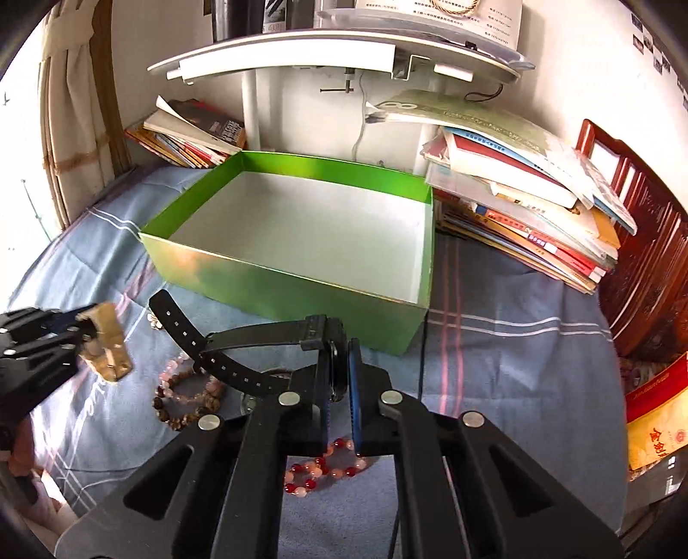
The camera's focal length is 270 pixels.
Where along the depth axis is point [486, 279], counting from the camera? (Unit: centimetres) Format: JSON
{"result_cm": 27.8}
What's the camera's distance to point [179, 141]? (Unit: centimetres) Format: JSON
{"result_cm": 40.8}
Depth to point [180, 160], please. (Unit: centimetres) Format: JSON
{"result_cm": 44.4}
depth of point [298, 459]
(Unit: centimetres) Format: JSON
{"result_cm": 15.8}
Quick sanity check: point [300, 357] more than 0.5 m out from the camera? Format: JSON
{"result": false}
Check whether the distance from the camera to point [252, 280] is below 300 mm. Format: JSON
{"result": true}
